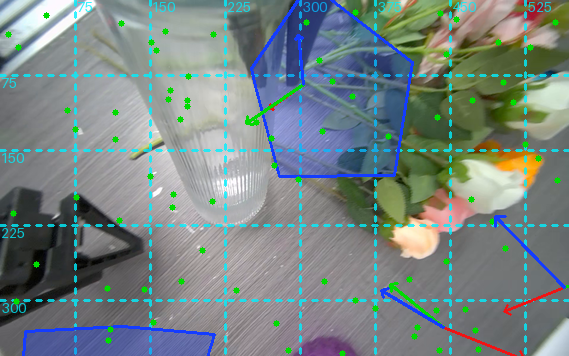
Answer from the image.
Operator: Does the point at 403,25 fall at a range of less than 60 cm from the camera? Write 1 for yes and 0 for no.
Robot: 1
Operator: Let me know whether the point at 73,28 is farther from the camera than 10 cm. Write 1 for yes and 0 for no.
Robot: 1
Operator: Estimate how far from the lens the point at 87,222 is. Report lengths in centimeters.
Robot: It's 18.0 cm away.
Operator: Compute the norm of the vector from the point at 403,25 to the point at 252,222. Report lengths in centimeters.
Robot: That's roughly 28.7 cm.
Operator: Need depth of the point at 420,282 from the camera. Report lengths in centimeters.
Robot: The depth is 26.9 cm.
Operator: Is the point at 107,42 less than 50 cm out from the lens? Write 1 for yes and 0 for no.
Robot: 1
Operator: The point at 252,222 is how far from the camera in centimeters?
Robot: 25.5 cm.
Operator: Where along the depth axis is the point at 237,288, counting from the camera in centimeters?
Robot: It's about 25.2 cm away.
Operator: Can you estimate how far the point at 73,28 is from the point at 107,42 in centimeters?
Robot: approx 4.2 cm
